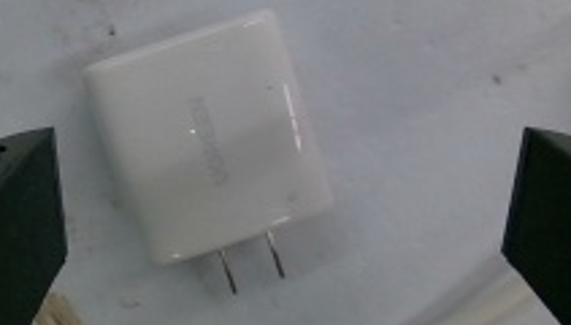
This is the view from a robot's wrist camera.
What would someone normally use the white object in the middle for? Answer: Charging electronic devices from a wall outlet
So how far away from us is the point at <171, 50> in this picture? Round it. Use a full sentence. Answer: The point at <171, 50> appears at a camera distance of 14cm.
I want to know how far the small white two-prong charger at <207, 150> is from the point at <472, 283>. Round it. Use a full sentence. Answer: Measured in 3D, the distance from the small white two-prong charger at <207, 150> to the point at <472, 283> is 9cm.
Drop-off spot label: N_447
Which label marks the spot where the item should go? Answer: N_447
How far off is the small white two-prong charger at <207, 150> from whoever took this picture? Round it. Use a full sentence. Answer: The depth at the small white two-prong charger at <207, 150> is 15cm.
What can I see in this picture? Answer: White charger, two dark gripper jaws, pale surface
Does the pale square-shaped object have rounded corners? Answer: Yes, its corners are rounded.
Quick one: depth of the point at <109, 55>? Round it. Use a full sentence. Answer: The range from the camera to the point at <109, 55> is 15cm.
